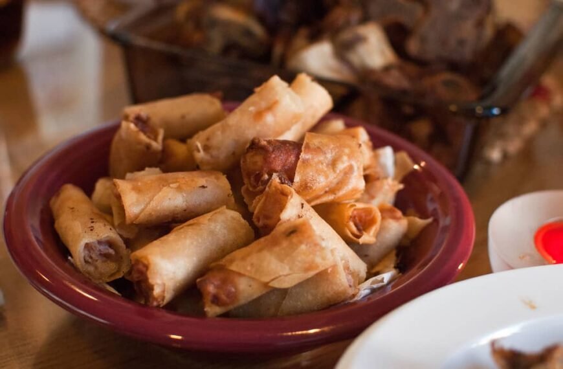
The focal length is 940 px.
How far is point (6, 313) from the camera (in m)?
0.616
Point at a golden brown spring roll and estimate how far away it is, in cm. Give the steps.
Position in the image: (266, 265)
Endpoints: (202, 295), (323, 239)
Size in pixels = √((323 - 202)² + (295 - 239)²) = 133 px
Actual size ≈ 7.2 cm
Distance = focal length × actual size / size in pixels = 940 × 7.2 / 133 = 50.9 cm
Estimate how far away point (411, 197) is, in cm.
64.6
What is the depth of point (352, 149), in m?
0.573
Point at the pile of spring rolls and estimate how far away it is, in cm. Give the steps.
Position in the image: (239, 203)
Endpoints: (53, 211), (428, 221)
Size in pixels = √((428 - 53)² + (221 - 211)²) = 375 px
Actual size ≈ 22.3 cm
Distance = focal length × actual size / size in pixels = 940 × 22.3 / 375 = 55.9 cm
